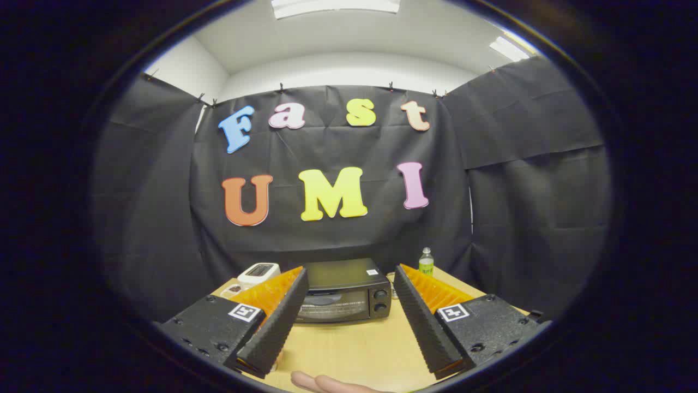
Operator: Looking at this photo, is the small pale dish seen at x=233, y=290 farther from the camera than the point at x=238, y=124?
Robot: no
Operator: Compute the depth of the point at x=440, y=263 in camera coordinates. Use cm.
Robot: 91.6 centimetres
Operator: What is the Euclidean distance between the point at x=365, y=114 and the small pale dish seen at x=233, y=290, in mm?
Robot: 1355 millimetres
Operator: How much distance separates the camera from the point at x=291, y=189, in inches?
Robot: 34.6 inches
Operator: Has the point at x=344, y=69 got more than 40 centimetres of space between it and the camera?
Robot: yes
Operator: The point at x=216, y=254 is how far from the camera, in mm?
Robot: 721 millimetres
